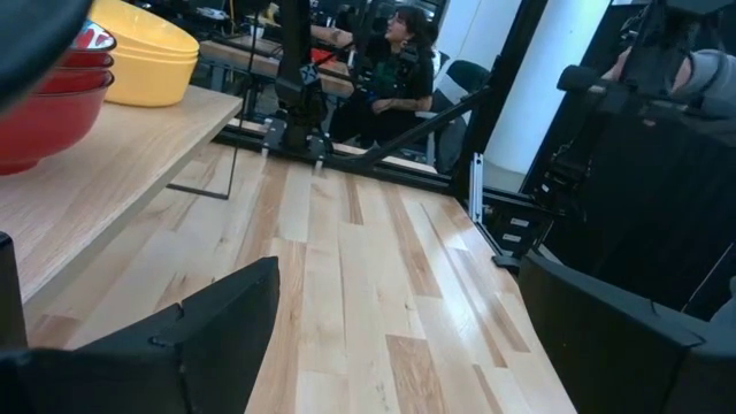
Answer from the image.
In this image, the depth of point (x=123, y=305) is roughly 324 millimetres.
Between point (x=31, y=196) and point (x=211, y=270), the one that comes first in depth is point (x=31, y=196).
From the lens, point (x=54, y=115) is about 175 millimetres away.
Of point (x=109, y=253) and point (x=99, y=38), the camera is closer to point (x=99, y=38).
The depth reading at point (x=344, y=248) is 511 millimetres.
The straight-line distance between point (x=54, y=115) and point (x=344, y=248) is 368 millimetres.
